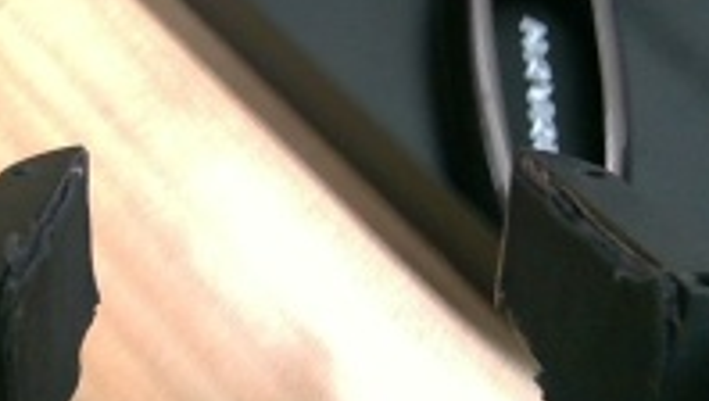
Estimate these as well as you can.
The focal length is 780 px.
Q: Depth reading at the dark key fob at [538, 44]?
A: about 193 millimetres
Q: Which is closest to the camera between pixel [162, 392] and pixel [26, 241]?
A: pixel [26, 241]
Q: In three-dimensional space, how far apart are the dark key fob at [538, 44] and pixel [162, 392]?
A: about 118 millimetres
